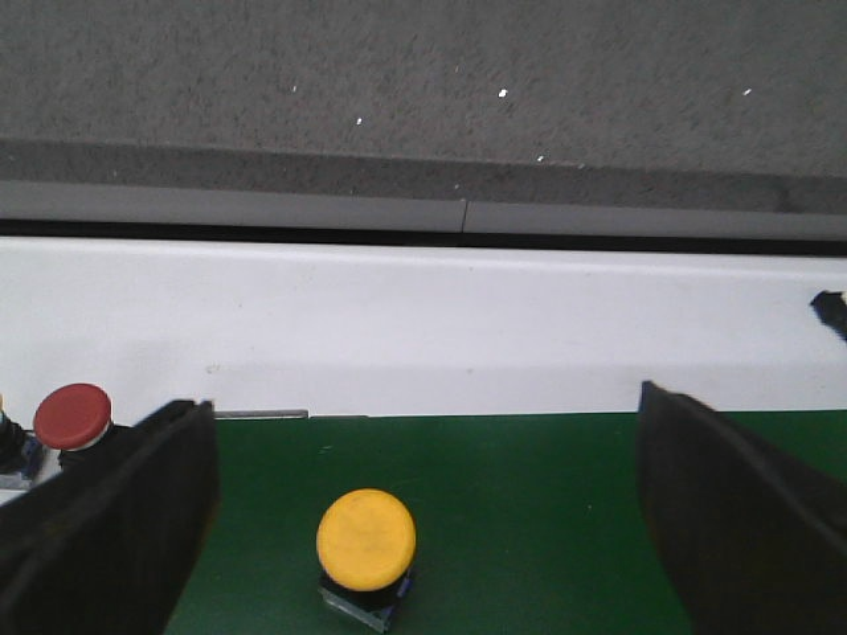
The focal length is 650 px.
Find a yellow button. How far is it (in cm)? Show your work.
Location: (365, 532)
Endpoints: (365, 488), (365, 590)
Size in pixels = 590 - 488 = 102 px
Physical size: about 3.8 cm
Distance = focal length * physical size / size in pixels = 650 * 3.8 / 102 = 24.2 cm
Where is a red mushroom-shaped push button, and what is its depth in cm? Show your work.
Location: (74, 416)
Endpoints: (72, 384), (72, 449)
Size in pixels = 449 - 384 = 65 px
Physical size: about 3.5 cm
Distance = focal length * physical size / size in pixels = 650 * 3.5 / 65 = 35.0 cm
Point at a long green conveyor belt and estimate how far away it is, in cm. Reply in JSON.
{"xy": [534, 545], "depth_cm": 32.5}
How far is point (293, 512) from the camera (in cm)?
32.7
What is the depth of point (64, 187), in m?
0.48
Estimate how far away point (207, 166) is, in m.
0.46
